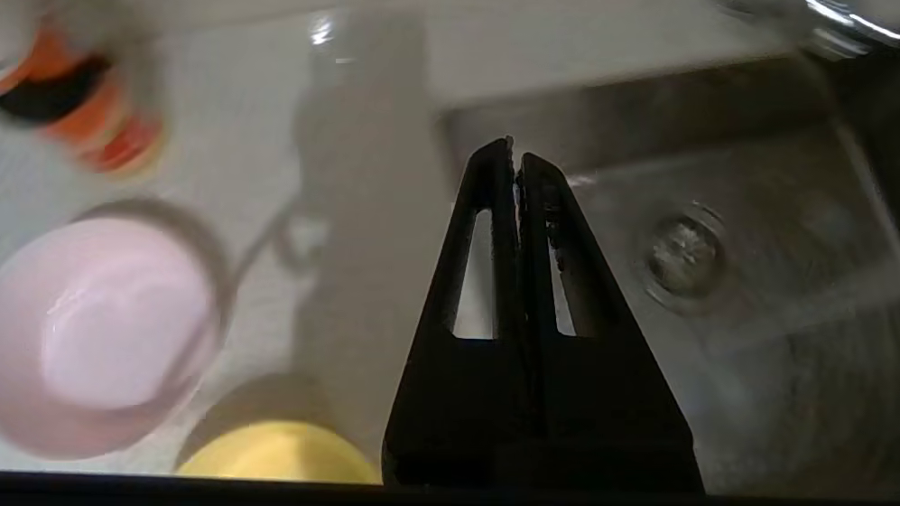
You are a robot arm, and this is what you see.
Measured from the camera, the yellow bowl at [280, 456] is 31 centimetres away.
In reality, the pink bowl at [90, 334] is 11 centimetres wide.
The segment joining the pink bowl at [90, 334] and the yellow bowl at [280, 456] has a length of 13 centimetres.
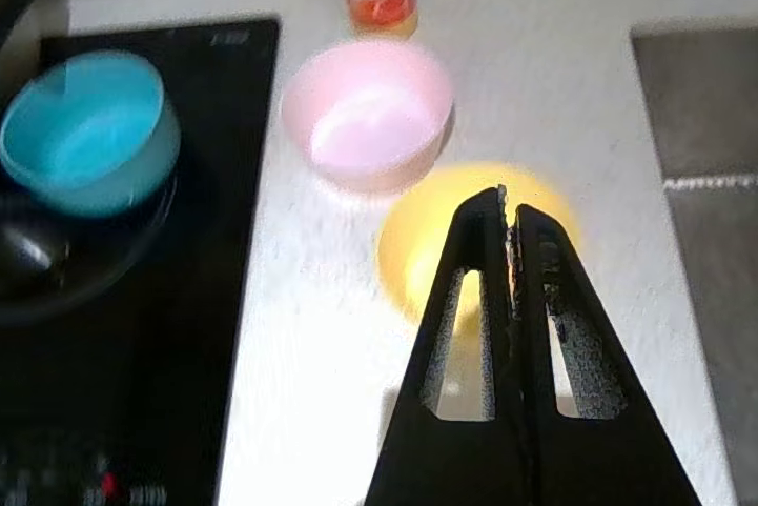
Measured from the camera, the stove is 43 centimetres away.
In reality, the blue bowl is 12 centimetres wide.
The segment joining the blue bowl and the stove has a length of 18 centimetres.
